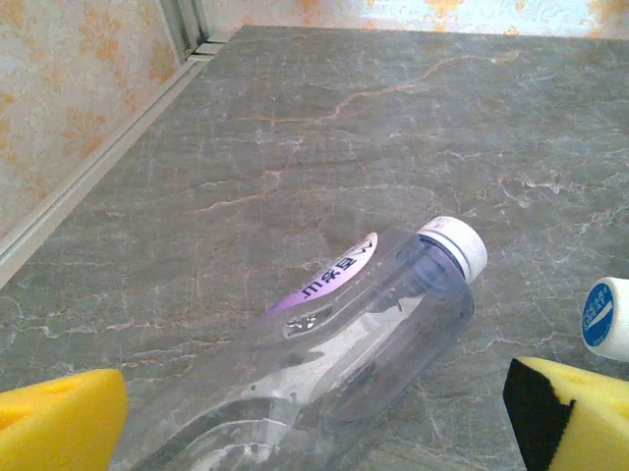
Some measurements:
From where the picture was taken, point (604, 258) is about 19.8 centimeters away.
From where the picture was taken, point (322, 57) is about 36.9 centimeters away.
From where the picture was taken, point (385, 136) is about 27.9 centimeters away.
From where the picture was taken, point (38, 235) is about 24.7 centimeters away.
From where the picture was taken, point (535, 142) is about 26.2 centimeters away.
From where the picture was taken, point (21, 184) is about 31.6 centimeters away.
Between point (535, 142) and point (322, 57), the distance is 20.8 centimeters.
